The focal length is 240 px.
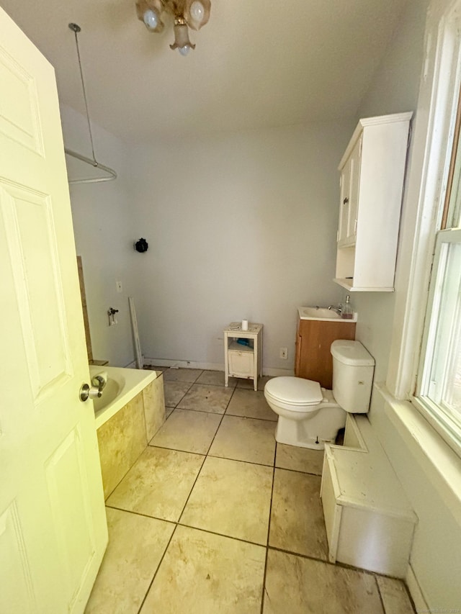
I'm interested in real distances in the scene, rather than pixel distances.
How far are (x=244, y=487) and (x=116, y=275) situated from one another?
7.39 ft

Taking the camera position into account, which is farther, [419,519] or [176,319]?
[176,319]

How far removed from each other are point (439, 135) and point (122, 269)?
268 centimetres

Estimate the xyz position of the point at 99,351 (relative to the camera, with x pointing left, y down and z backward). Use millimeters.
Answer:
(1295, 440, -2406)

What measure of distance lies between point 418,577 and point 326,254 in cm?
219

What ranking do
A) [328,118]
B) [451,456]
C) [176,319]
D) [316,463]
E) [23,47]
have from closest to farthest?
[23,47], [451,456], [316,463], [328,118], [176,319]

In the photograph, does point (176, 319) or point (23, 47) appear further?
point (176, 319)

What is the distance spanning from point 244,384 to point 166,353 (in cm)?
109

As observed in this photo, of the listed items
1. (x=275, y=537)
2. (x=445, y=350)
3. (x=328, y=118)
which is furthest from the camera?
(x=328, y=118)

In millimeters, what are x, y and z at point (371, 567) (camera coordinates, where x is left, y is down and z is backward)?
(-609, 1128, -1057)

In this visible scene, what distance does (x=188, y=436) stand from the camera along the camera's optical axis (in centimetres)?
187

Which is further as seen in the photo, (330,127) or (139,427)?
(330,127)

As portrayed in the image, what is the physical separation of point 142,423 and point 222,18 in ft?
8.11

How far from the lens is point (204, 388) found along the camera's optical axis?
2.56m

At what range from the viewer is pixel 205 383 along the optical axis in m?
2.66

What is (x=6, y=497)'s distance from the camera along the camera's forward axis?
58cm

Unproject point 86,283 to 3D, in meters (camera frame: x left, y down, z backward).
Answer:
(1.32, -0.21, -2.23)

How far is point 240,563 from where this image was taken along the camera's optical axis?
1.09 m

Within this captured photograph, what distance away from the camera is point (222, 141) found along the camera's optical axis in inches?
96.7

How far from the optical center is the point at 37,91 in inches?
28.1

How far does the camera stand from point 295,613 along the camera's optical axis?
93 cm

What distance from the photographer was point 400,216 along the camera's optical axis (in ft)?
4.09

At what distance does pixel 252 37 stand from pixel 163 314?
97.3 inches
